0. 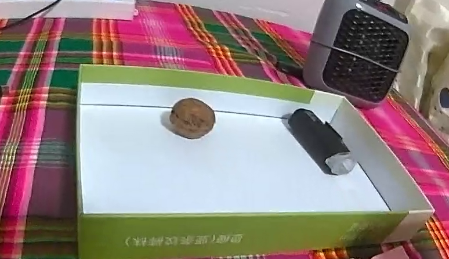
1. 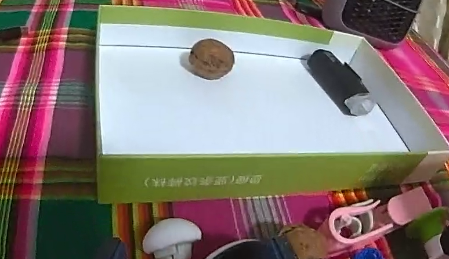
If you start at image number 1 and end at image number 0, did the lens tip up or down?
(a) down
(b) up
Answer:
(b) up
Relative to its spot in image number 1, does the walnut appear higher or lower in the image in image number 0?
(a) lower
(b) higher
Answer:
(a) lower
